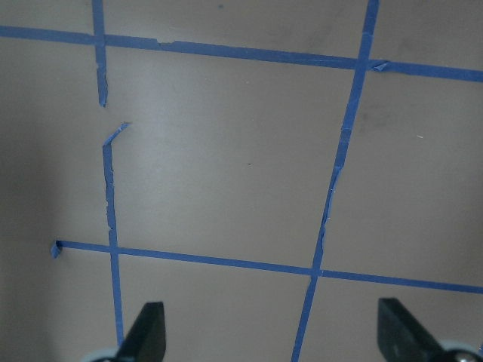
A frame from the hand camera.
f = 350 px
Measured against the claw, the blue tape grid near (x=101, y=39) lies left.
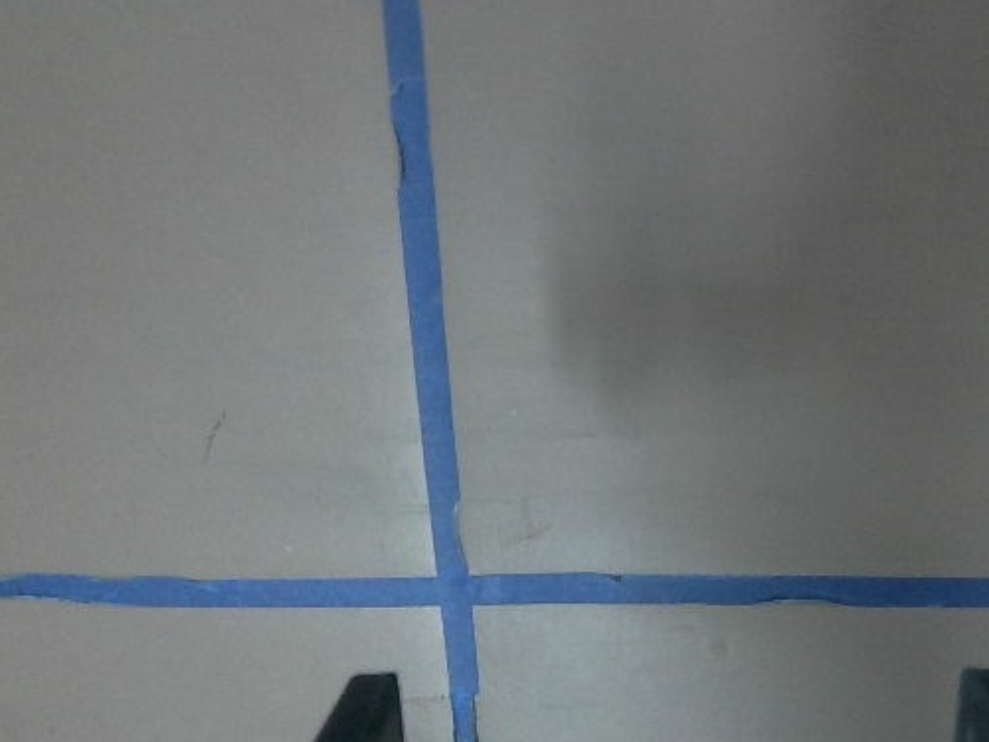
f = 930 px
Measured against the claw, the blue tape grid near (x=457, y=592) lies left.
